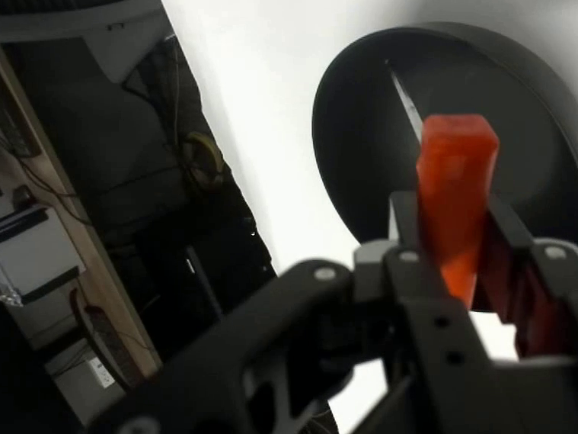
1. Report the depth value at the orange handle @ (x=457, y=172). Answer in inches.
5.5 inches.
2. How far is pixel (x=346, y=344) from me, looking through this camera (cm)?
12.0 centimeters.
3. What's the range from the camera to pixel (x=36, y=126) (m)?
1.710 meters.
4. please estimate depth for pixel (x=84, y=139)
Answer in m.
2.179 meters.
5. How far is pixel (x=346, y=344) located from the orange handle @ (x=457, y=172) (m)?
0.054 meters.
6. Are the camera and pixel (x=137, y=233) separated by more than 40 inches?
Yes.
